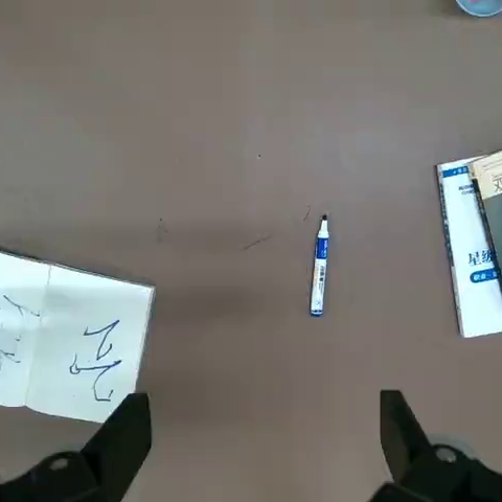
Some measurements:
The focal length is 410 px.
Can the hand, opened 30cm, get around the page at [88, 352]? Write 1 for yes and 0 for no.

1

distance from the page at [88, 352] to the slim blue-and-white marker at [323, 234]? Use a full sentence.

As the crow flies, the page at [88, 352] to the slim blue-and-white marker at [323, 234] is 36.3cm.

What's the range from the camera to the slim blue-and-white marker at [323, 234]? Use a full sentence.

The slim blue-and-white marker at [323, 234] sits 53.0cm from the camera.

